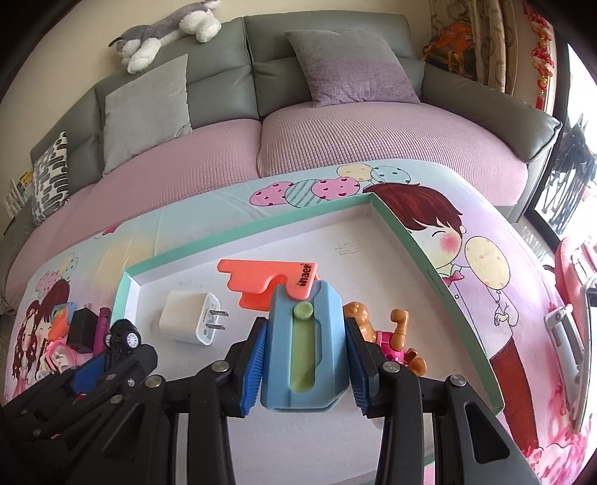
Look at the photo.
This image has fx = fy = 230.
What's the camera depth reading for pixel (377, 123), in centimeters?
44
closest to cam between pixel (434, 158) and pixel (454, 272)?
pixel (454, 272)
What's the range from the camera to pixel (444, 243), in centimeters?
20
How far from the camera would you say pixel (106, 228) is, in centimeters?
35
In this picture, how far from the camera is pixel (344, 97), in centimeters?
58
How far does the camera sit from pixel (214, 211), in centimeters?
29
